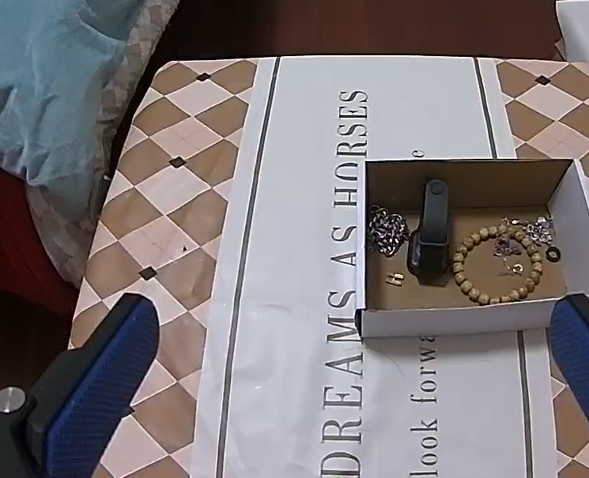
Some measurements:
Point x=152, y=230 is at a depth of 43.8 centimetres.
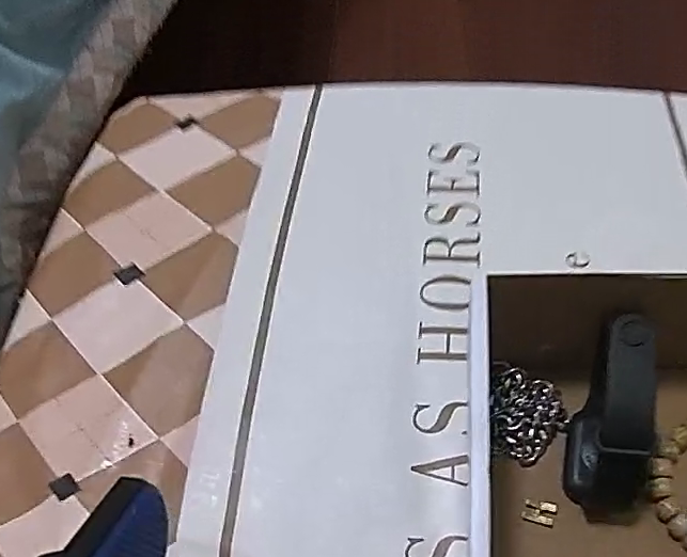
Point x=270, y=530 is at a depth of 25.5 centimetres.
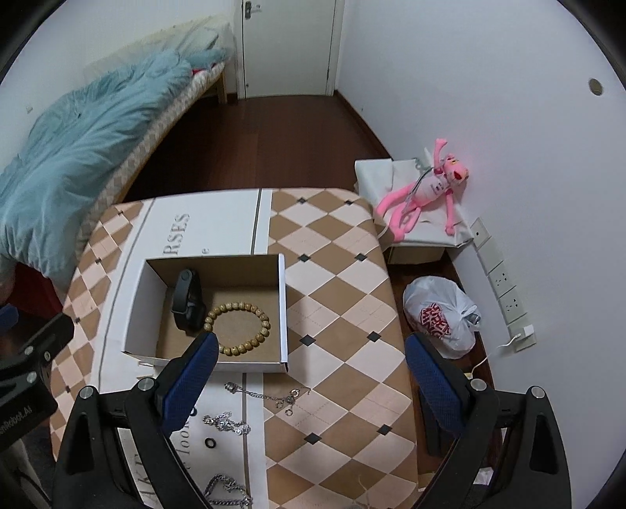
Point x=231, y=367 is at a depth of 22.4 centimetres.
